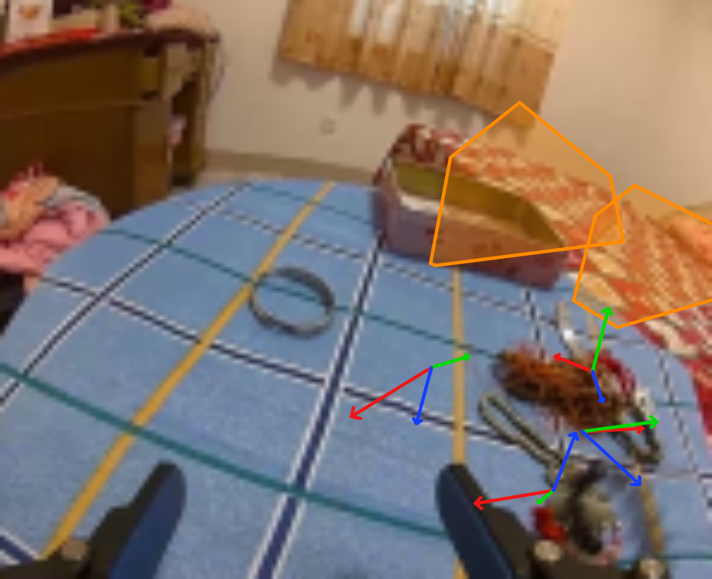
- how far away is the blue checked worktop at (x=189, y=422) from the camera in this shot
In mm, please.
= 168
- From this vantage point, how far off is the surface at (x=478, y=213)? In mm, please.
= 515
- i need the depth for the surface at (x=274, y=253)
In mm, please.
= 322
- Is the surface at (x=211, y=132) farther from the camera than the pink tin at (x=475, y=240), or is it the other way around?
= surface at (x=211, y=132)
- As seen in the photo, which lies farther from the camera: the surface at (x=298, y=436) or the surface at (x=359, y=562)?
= surface at (x=298, y=436)
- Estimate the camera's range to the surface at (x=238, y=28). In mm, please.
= 1724
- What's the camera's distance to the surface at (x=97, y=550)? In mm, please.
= 54
